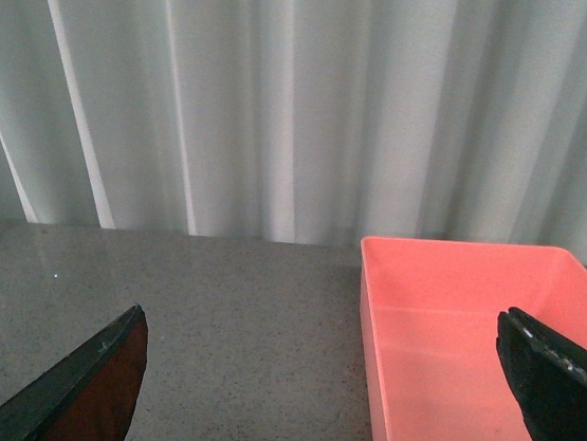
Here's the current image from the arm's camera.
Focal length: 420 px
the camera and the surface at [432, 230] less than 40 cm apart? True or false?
False.

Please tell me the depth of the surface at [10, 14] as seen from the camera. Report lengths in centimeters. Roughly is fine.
58 cm.

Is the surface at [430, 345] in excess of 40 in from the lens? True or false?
False.

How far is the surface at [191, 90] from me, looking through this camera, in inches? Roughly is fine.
23 in.

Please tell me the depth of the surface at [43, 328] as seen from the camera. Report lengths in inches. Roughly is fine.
20 in.

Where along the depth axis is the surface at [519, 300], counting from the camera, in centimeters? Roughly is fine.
54 cm.

